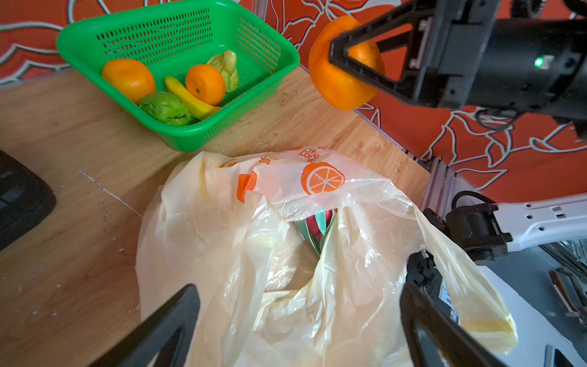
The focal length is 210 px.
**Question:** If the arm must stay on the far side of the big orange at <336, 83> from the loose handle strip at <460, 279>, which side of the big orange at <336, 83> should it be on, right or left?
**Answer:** Left

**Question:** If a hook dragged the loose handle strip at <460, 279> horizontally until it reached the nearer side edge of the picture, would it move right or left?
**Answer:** Right

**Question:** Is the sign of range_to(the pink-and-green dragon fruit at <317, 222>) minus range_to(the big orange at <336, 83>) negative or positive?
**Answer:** Positive

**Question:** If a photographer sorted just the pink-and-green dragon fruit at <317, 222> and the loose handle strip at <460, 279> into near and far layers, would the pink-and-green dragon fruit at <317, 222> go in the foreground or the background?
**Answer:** The background

